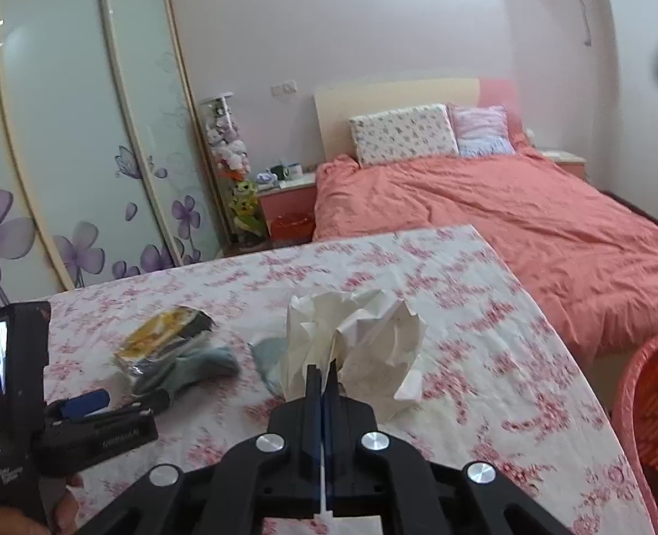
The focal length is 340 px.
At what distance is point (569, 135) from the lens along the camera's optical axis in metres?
2.178

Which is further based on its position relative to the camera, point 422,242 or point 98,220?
point 98,220

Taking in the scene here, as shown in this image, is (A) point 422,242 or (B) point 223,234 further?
(B) point 223,234

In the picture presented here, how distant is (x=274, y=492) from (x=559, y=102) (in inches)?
121.97

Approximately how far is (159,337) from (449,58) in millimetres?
2562

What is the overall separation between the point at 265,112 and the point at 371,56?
865mm

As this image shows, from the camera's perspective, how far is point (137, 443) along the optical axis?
0.166 meters

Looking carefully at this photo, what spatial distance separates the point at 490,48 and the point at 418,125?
955mm

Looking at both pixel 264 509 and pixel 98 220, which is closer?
pixel 264 509

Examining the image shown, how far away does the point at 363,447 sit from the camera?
0.245 ft

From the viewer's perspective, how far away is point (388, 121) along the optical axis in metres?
2.067

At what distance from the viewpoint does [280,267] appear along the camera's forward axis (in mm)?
490

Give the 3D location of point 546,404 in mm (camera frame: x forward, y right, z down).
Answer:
(207, 168, 101)

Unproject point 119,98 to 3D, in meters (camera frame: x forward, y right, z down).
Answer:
(1.398, -1.098, -0.929)

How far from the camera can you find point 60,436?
0.125 meters

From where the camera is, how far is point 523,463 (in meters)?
0.172

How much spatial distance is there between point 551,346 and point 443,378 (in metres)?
0.112

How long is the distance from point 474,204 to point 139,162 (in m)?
1.678

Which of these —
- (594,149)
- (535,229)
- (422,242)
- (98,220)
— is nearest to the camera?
(422,242)

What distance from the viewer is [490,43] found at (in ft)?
6.321

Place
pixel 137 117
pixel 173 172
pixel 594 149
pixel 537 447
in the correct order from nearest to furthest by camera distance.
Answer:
pixel 537 447, pixel 137 117, pixel 173 172, pixel 594 149

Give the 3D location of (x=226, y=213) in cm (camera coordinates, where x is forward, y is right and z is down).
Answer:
(259.3, -80.3, -43.3)

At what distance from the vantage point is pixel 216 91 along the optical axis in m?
2.181
